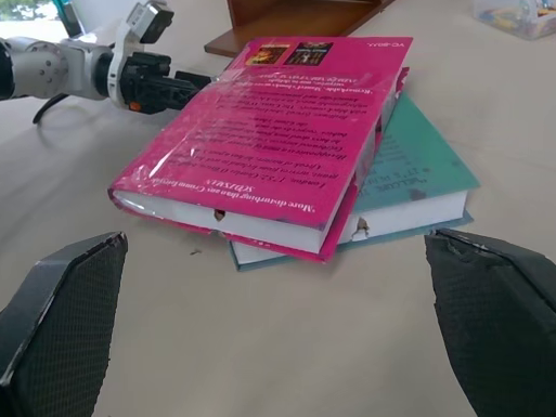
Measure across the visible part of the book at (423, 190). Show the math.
True size ≈ 6.5 cm
Edges: (371, 168), (464, 208)
Size in the image = √((464 − 371)² + (208 − 168)²) = 101 px
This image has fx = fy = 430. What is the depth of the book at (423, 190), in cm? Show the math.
Distance = focal length × true size ÷ size in the image = 430 × 6.5 ÷ 101 = 27.7 cm
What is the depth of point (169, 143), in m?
0.33
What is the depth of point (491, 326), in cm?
7.4
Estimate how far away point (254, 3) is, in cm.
61.2
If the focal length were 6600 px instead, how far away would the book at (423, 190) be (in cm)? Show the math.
Distance = focal length × true size ÷ size in the image = 6600 × 6.5 ÷ 101 = 424.8 cm
